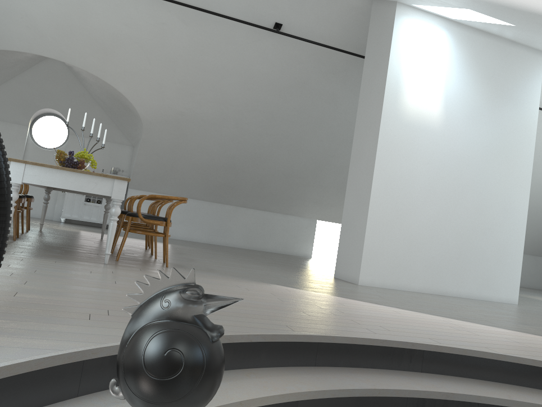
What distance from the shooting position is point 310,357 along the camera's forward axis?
9.20 feet

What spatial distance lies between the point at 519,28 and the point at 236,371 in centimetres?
531

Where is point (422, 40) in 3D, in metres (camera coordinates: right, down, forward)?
(2.08, -2.24, 6.78)

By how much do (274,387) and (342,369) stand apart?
0.65 m

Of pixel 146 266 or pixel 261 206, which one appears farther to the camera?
pixel 261 206

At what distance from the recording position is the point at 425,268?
268 inches

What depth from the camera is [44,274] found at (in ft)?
11.3

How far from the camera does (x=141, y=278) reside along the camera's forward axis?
3979 mm

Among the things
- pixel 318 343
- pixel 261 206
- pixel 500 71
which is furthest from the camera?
pixel 261 206

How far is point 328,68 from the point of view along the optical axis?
831cm

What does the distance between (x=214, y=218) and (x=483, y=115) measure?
6030 mm

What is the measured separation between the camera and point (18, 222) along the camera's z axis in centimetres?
566

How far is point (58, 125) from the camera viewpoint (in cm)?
4260

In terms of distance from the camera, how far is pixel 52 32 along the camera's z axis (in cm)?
738

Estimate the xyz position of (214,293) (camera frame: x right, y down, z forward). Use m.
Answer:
(-0.43, 0.68, 3.77)

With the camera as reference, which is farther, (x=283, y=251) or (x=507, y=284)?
(x=283, y=251)

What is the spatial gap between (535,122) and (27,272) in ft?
23.4

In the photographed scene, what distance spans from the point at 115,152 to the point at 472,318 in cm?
853

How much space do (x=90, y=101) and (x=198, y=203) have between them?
3066 millimetres

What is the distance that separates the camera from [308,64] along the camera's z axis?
8.21 meters

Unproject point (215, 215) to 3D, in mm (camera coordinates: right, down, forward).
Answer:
(-1230, 265, 11030)

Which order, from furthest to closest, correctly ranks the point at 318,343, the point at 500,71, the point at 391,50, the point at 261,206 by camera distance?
the point at 261,206, the point at 500,71, the point at 391,50, the point at 318,343

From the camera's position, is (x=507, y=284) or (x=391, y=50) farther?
(x=507, y=284)
